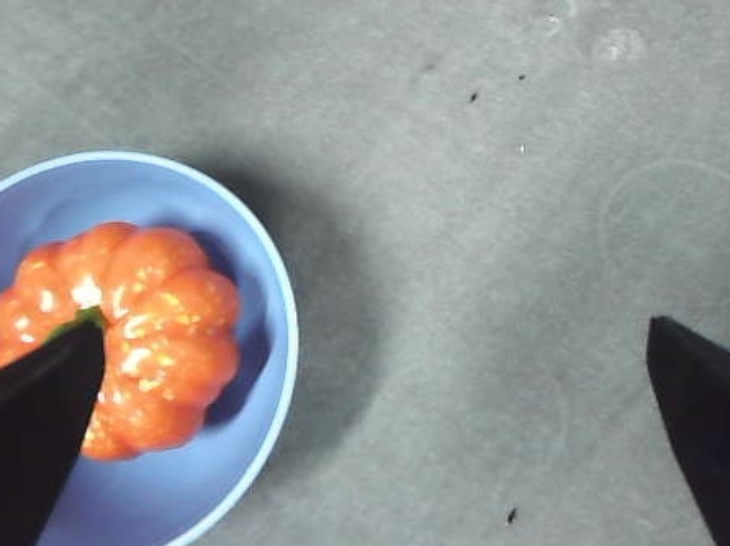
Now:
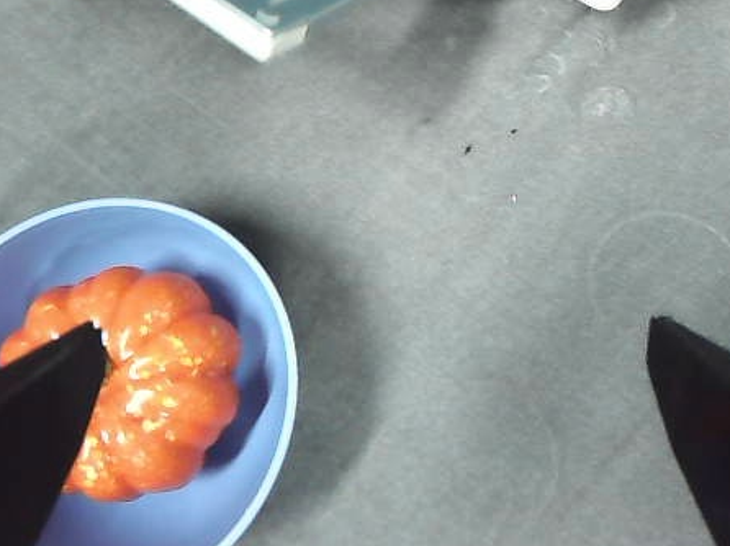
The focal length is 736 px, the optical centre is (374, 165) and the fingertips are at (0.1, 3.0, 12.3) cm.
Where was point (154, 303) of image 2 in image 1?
[148, 260]
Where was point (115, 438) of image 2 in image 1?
[111, 398]
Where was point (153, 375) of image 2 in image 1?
[148, 333]
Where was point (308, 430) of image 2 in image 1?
[310, 386]
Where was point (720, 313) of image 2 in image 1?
out of view
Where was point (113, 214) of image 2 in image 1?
[103, 168]
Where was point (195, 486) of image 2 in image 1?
[195, 445]
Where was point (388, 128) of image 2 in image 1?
[390, 75]
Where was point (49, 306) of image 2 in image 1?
[40, 264]
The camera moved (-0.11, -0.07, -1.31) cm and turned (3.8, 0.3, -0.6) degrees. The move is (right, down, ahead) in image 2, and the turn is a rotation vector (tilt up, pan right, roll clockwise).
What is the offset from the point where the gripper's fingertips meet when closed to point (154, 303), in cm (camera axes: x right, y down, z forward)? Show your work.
In image 1: (148, 260)
Lens distortion: small, but the shift is too small to rely on once the turn is undone
Depth ≈ 25.5 cm
Right of the camera = (x − centre x) × depth ÷ focal length = (154 − 374) × 25.5 ÷ 736 = -7.6 cm
Down from the camera = (y − centre y) × depth ÷ focal length = (303 − 165) × 25.5 ÷ 736 = 4.8 cm
From the fingertips = (right, down, depth) − fingertips = (-7.6, 4.8, 25.5) − (0.1, 3.0, 12.3) = (-7.7, 1.8, 13.2) cm
Is that point where the fingertips would close? no
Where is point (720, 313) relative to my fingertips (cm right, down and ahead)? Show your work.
In image 1: out of view, so can't triangulate
Depth ≈ 30.3 cm
Right of the camera ≈ 14.1 cm
Down from the camera ≈ 6.0 cm
From the fingertips = (right, down, depth) − fingertips = (14.1, 6.0, 30.3) − (0.1, 3.0, 12.3) = (14.0, 3.0, 18.0) cm
Is that point where the fingertips would close? no
